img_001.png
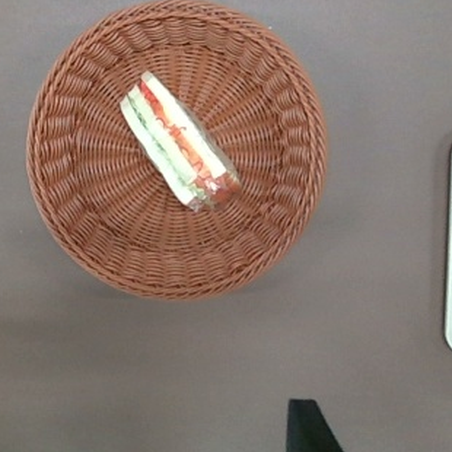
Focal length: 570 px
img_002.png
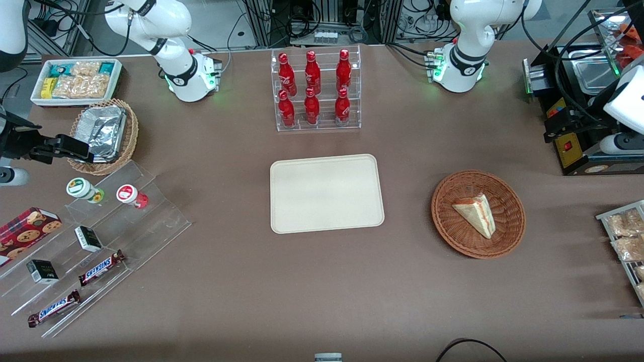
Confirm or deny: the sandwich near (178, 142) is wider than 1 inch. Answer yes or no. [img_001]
Yes
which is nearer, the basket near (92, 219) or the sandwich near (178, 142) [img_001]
The sandwich
